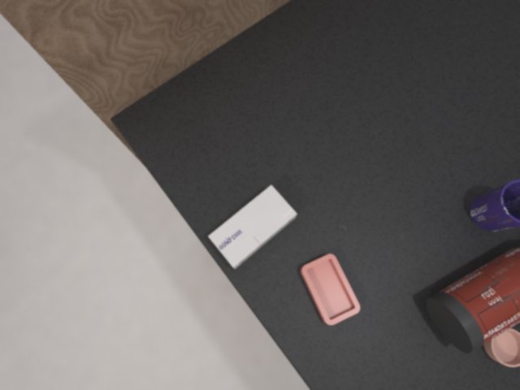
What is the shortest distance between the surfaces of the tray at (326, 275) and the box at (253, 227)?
52 millimetres
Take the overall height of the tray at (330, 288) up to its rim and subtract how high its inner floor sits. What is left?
10 millimetres
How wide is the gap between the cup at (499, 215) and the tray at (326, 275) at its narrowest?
186 millimetres
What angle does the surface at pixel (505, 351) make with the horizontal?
0°
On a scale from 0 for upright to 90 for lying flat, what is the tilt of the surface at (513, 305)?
80°
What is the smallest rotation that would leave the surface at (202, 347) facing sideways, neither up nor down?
90°
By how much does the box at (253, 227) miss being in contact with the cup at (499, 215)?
226 millimetres
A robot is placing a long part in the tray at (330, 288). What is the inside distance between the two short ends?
63 millimetres
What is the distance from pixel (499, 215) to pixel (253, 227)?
284 millimetres
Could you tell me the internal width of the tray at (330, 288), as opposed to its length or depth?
33 millimetres
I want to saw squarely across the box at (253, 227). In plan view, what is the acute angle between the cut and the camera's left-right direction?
50°
